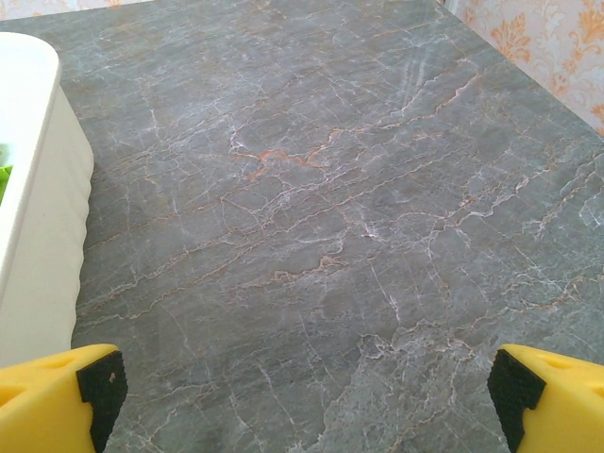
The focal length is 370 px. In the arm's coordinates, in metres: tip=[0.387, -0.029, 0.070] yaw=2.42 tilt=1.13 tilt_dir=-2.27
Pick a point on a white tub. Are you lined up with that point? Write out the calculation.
White tub: at (44, 203)
Spot straight below the gripper: (313, 411)
Error right in the picture ~ -0.100 m
Error up in the picture ~ 0.062 m
Picture right, in the arm's axes = (cos(yaw), sin(yaw)) = (cos(2.42), sin(2.42)) = (-0.751, 0.661)
Picture up, in the arm's axes = (-sin(yaw), cos(yaw)) = (-0.661, -0.751)
Move = error right * picture right + error up * picture up = -0.100 * (-0.751, 0.661) + 0.062 * (-0.661, -0.751) = (0.034, -0.113) m
Goal = tip + move = (0.387, -0.029) + (0.034, -0.113) = (0.421, -0.142) m
Length of the move = sqrt(0.034**2 + (-0.113)**2) = 0.118 m
Lined up (within 0.02 m)? 0.118 >= 0.02, so no
